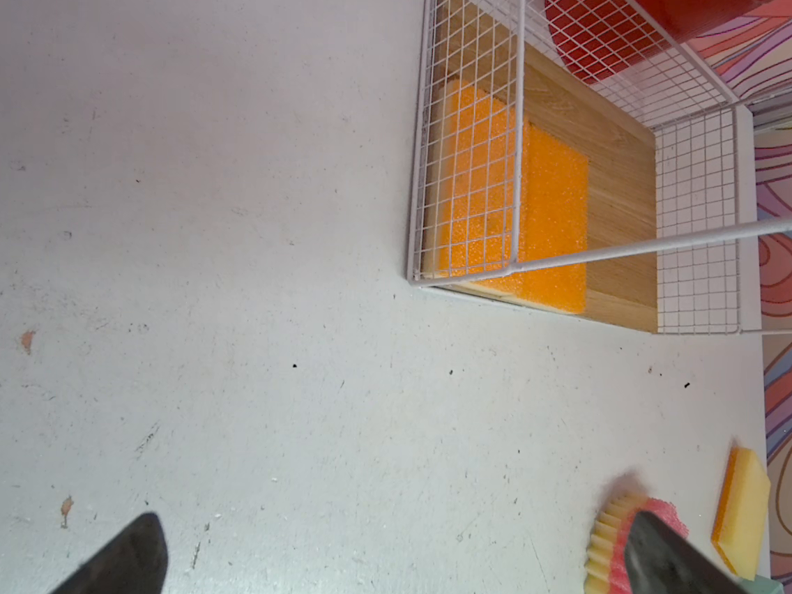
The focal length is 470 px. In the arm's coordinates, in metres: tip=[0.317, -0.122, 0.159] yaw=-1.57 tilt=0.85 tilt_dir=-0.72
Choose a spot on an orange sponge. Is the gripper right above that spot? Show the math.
Orange sponge: at (476, 166)
Where the gripper would land: (192, 435)
Offset right in the picture ~ 0.147 m
Offset up in the picture ~ 0.138 m
Picture right, in the arm's axes = (cos(yaw), sin(yaw)) = (cos(-1.57), sin(-1.57)) = (0.001, -1.000)
Picture up, in the arm's axes = (-sin(yaw), cos(yaw)) = (1.000, 0.001)
Move = offset right * picture right + offset up * picture up = 0.147 * (0.001, -1.000) + 0.138 * (1.000, 0.001) = (0.138, -0.147) m
Goal = tip + move = (0.317, -0.122) + (0.138, -0.147) = (0.455, -0.269) m
Length of the move = sqrt(0.138**2 + (-0.147)**2) = 0.202 m
Lined up (within 0.02 m)? 0.202 >= 0.02, so no
